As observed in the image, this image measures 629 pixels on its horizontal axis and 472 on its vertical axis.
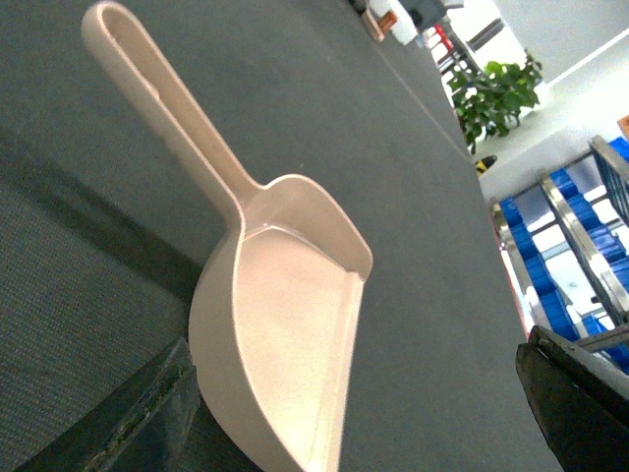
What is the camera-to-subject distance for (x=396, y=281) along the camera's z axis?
20.36 inches

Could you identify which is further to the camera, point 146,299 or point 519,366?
point 146,299

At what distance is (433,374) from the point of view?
464 mm

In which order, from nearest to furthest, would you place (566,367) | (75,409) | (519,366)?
(566,367) → (519,366) → (75,409)

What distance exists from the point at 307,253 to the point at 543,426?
30.1 centimetres

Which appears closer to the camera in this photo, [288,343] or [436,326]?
[288,343]

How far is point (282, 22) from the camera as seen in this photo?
27.51 inches

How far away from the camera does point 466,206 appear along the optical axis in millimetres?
1009

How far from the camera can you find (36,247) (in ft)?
0.688

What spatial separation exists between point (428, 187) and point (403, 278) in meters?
0.382

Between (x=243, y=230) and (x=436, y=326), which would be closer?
(x=243, y=230)

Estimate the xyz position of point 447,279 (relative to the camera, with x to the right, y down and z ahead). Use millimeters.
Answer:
(205, 58, 661)

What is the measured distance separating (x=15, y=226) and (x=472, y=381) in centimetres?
51.9

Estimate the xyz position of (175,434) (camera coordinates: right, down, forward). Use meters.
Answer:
(-0.033, 0.042, 0.088)

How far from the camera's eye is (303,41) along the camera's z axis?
725 millimetres

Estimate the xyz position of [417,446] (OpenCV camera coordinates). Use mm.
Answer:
(87, 190, 371)

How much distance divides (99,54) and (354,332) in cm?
28.8

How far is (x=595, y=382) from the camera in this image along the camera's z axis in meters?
0.075

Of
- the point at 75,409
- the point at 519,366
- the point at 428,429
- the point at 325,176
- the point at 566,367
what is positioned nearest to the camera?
the point at 566,367

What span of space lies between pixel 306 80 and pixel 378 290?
37.8cm

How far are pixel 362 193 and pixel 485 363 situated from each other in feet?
1.032

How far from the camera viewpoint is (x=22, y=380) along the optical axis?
0.178 metres

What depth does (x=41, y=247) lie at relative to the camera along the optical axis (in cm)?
21.1
